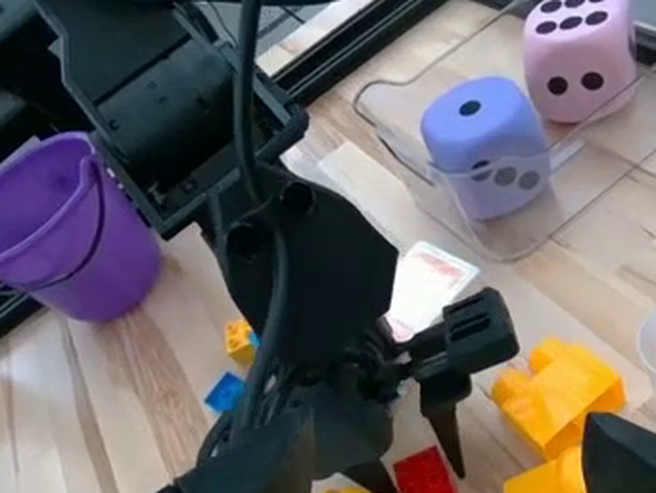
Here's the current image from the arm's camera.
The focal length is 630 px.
For the purple die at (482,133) to end up horizontally centred in the image, which way sideways does it need to move? left
Estimate the width of the purple die: is it above 20 cm? no
